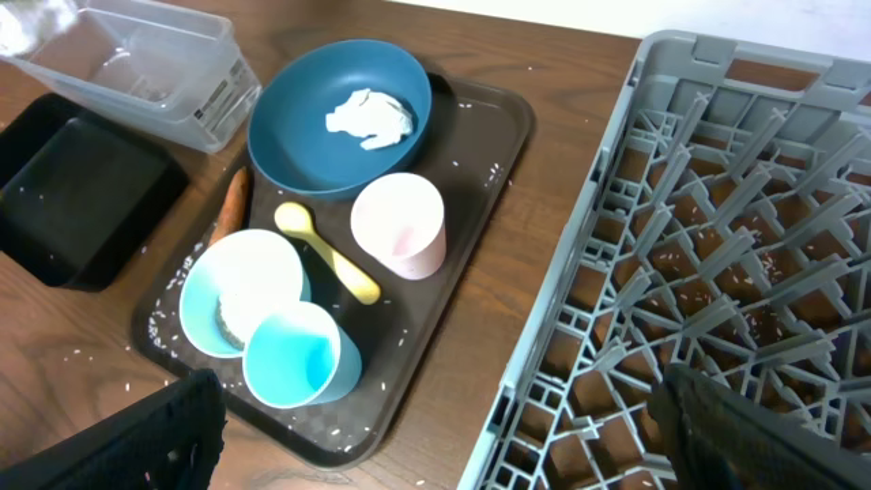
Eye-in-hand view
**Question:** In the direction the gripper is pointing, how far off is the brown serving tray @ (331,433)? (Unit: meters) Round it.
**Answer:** 0.20 meters from the fingertips.

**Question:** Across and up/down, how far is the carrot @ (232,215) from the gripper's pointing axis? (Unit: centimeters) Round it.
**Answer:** It's 21 centimeters left and 10 centimeters down.

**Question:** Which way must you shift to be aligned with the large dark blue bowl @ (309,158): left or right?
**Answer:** The answer is left.

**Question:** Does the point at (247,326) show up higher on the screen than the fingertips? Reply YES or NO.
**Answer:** YES.

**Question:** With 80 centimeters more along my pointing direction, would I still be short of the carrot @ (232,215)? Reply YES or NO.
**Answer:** NO

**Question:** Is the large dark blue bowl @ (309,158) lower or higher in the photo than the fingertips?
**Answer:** The large dark blue bowl @ (309,158) is higher in the photo.

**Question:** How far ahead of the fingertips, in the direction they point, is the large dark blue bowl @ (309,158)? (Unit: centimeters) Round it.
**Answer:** Something like 42 centimeters.

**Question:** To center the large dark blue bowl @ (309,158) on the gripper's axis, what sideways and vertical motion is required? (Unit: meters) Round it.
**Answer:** It's 0.14 meters left and 0.05 meters down.

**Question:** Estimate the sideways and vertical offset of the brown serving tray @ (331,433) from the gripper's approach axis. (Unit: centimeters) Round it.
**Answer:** It's 9 centimeters left and 23 centimeters down.

